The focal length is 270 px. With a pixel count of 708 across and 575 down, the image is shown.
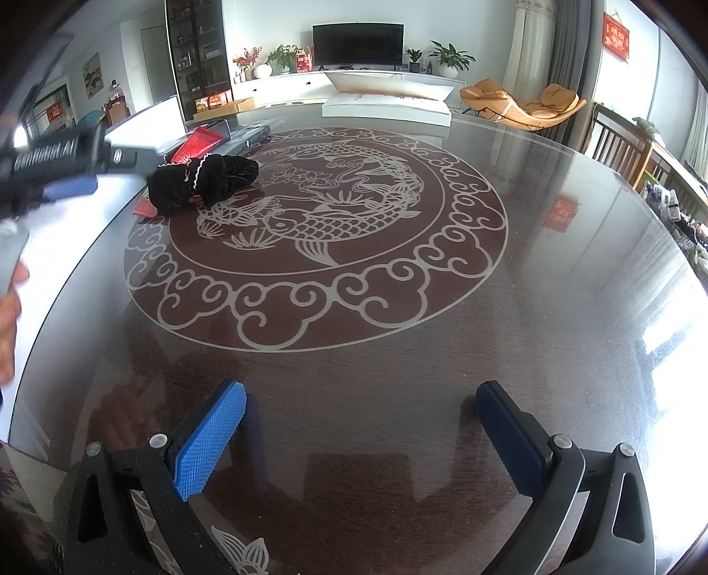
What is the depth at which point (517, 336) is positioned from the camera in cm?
13.2

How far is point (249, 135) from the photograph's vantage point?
0.933 feet

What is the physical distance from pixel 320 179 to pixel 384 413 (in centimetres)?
20.1

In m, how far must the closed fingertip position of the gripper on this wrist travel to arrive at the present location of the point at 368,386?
0.012

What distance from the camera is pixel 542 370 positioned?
119 millimetres

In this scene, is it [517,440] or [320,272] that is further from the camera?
[320,272]

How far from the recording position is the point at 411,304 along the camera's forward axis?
145 millimetres

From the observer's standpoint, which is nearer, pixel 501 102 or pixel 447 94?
pixel 447 94

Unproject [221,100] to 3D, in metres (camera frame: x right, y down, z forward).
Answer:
(-1.411, -2.097, 1.964)

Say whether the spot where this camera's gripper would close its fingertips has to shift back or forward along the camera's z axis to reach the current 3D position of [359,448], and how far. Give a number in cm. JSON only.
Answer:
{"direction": "back", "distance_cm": 2.8}

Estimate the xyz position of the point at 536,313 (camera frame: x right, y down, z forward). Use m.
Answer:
(0.109, 0.006, 0.141)

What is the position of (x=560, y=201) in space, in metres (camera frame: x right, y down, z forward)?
(0.228, -0.114, 0.228)

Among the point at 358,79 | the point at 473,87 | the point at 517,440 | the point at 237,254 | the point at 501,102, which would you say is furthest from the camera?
the point at 473,87

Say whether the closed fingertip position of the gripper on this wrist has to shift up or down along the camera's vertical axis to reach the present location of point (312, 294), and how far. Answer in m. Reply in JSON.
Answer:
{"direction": "up", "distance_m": 0.041}

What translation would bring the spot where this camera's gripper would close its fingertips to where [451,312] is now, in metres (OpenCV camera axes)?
(0.050, -0.032, 0.013)

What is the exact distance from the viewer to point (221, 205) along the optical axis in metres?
0.207

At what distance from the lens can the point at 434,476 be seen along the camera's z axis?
0.305 feet

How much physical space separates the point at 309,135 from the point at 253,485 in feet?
1.203

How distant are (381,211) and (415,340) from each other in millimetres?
108

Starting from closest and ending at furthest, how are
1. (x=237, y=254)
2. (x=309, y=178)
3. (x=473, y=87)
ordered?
(x=237, y=254) < (x=309, y=178) < (x=473, y=87)

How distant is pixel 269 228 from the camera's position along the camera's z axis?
0.606 feet

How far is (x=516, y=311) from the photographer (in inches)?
5.60

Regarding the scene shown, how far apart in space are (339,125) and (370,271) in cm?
29.4

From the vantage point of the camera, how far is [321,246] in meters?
0.171

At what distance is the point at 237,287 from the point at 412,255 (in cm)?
10.9

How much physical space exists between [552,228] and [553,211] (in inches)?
1.51

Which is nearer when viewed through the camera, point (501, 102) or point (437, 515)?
point (437, 515)
